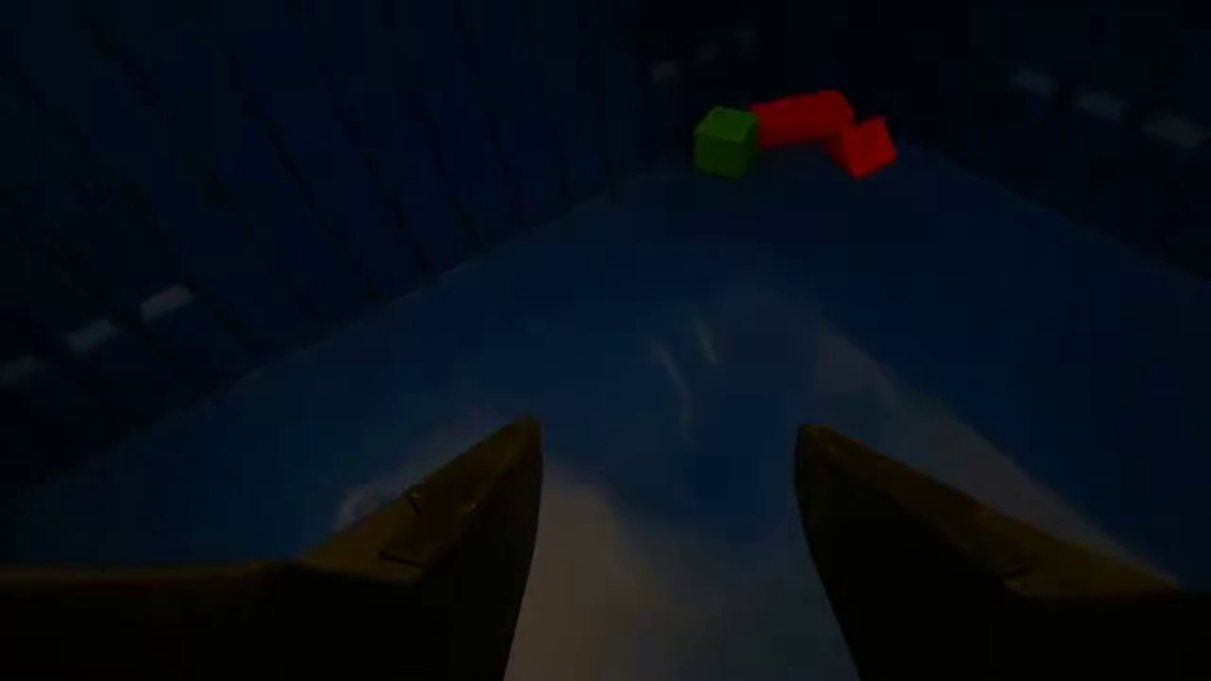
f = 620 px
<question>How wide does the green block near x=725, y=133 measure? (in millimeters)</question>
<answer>37 mm</answer>
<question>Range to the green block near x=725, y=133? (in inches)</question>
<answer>14.4 in</answer>
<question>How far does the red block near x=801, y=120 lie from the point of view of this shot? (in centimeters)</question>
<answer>38.5 cm</answer>
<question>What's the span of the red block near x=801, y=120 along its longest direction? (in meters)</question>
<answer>0.057 m</answer>
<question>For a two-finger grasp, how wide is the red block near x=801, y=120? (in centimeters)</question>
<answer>3.2 cm</answer>
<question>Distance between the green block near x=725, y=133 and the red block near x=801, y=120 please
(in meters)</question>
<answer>0.057 m</answer>
